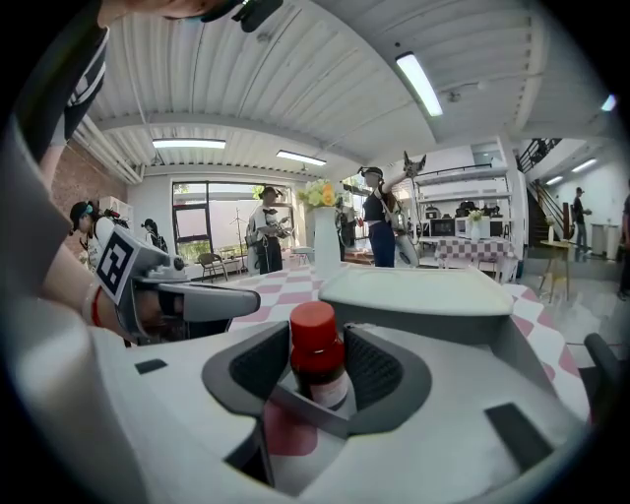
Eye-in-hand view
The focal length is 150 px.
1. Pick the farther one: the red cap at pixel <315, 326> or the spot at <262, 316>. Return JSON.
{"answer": "spot at <262, 316>"}
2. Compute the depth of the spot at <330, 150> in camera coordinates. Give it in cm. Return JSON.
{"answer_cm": 299.7}
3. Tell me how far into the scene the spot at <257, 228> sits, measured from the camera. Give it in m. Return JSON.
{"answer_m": 1.719}
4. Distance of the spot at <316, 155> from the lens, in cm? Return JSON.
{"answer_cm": 327.7}
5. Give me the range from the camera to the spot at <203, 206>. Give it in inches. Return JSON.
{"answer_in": 131.6}
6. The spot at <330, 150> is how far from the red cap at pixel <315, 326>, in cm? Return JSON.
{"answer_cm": 369.8}
